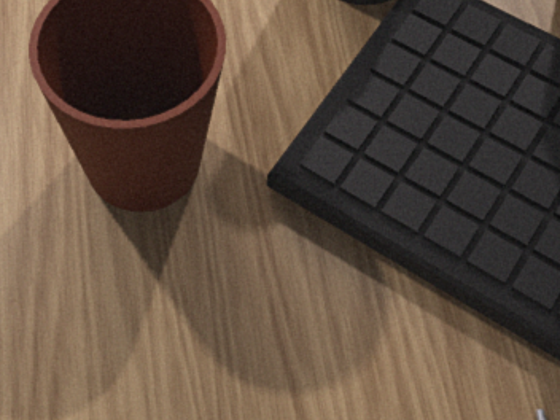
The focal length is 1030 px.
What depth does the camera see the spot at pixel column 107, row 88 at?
42.4 cm.

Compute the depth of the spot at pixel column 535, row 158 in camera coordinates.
43.2 cm.

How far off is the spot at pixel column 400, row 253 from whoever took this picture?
41.4 cm.

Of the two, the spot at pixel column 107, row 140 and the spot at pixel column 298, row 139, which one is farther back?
The spot at pixel column 298, row 139.

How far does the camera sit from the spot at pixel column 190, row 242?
42.3 cm.

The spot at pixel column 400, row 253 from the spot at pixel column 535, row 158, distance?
7.1 cm.

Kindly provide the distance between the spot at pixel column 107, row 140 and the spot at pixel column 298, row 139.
10.0 cm.

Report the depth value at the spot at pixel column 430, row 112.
43.7 cm.

